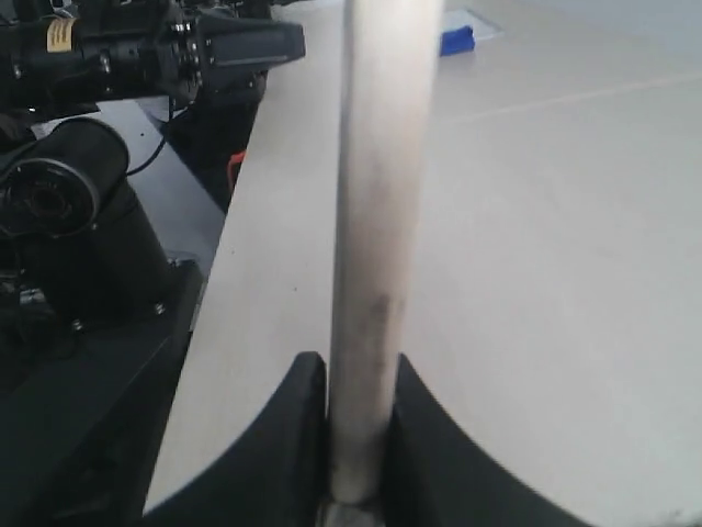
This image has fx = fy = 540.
Question: is the surface at (683, 468) more distant from the lens than the surface at (278, 205)
Yes or no?
Answer: No.

Question: Can you tell if the surface at (67, 147) is more than 8 in away from the camera? Yes or no?
Answer: Yes.

Question: Is the surface at (120, 311) more remote from the camera than the surface at (650, 55)? Yes or no?
Answer: No.

Question: Distance of the surface at (214, 492) from the lens in inches?
Answer: Its depth is about 2.7 in.

